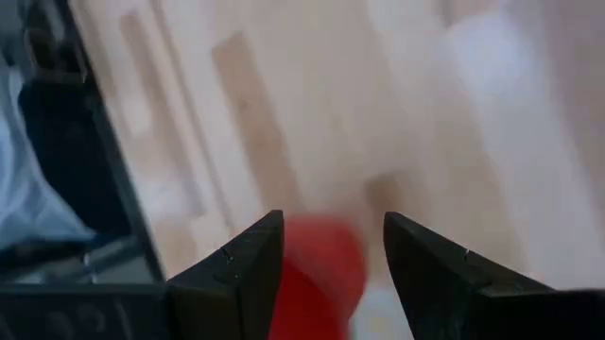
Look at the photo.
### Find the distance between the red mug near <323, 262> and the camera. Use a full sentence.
Seen from the camera, the red mug near <323, 262> lies at a depth of 18.4 centimeters.

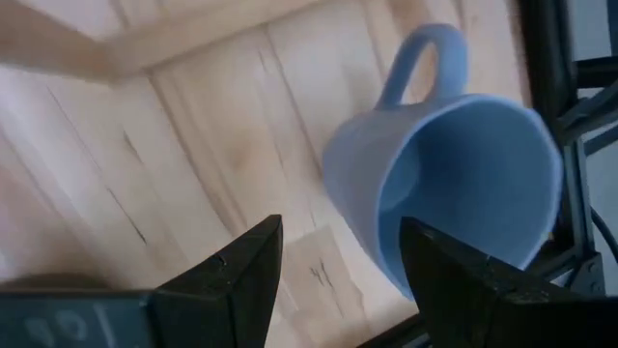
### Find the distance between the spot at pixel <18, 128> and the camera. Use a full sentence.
Seen from the camera, the spot at pixel <18, 128> lies at a depth of 16.1 centimeters.

